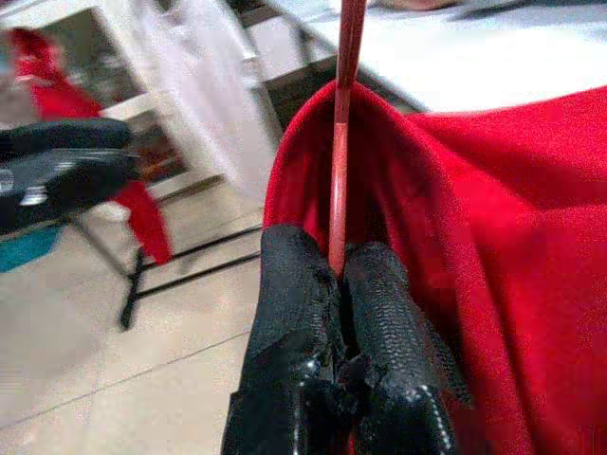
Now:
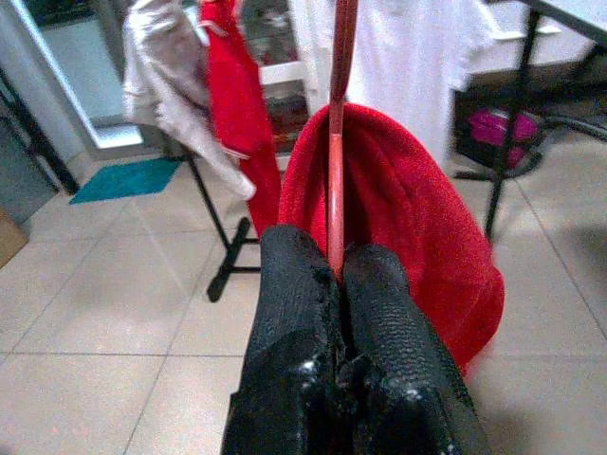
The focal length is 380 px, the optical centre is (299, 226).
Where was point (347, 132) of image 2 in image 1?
on the gripper
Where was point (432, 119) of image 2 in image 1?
[246, 114]
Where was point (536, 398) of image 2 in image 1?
hidden
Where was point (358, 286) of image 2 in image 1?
on the gripper
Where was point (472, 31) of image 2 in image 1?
[242, 41]
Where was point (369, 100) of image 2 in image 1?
[199, 112]
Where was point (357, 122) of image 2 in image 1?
on the gripper
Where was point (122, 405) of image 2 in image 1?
out of view
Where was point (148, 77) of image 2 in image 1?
out of view
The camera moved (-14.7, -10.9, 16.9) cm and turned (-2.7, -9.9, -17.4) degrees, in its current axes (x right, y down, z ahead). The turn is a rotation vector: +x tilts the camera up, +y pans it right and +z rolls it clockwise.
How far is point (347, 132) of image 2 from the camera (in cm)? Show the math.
Match in image 1: it moves with the camera, so can't triangulate
Estimated depth ≈ 11.7 cm
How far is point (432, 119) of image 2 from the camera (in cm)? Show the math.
Match in image 1: (246, 114)
Lens distortion: small
Corrected for the turn = (246, 114) rotated by (2.7, 9.9, 17.4) degrees = (350, 94)
Shift in x = 350 − 432 = -82 px
Pixels from centre = 350 − 299 = 51 px
Depth = (focal length × move right − pixels from centre × move ahead) / shift = (380 × (-14.7) − 51 × 16.9) / (-82) = (-5586 − 861.9) / (-82) = -6447.9 / (-82) = 78.6 cm
